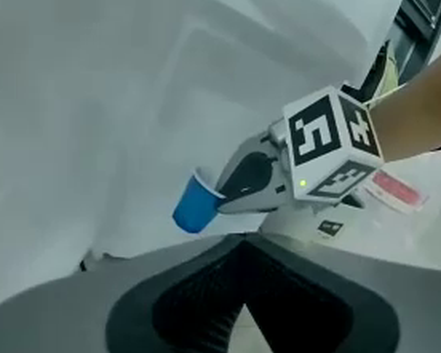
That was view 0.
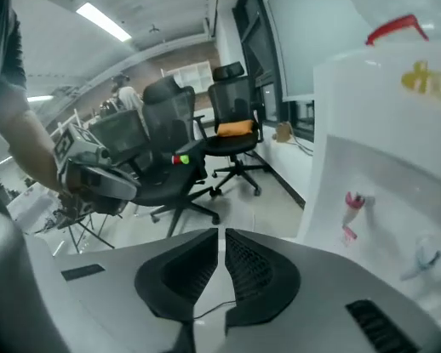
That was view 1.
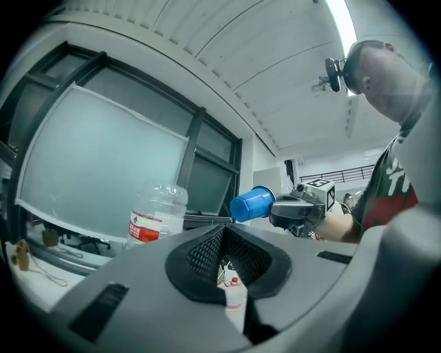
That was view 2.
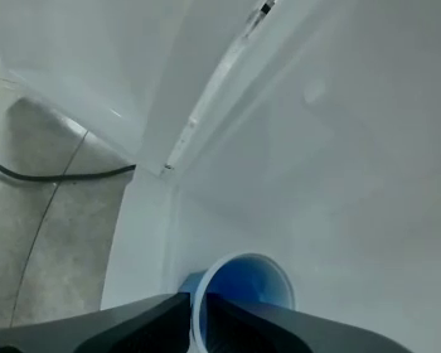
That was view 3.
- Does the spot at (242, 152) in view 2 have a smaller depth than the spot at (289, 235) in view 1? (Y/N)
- N
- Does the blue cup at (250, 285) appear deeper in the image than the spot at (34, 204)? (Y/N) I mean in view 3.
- N
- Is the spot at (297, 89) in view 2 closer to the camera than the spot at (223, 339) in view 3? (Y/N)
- N
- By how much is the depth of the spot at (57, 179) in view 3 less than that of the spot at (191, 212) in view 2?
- 110.9cm
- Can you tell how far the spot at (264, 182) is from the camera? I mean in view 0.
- 27.3cm
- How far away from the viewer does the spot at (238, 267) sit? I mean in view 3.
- 12.0cm
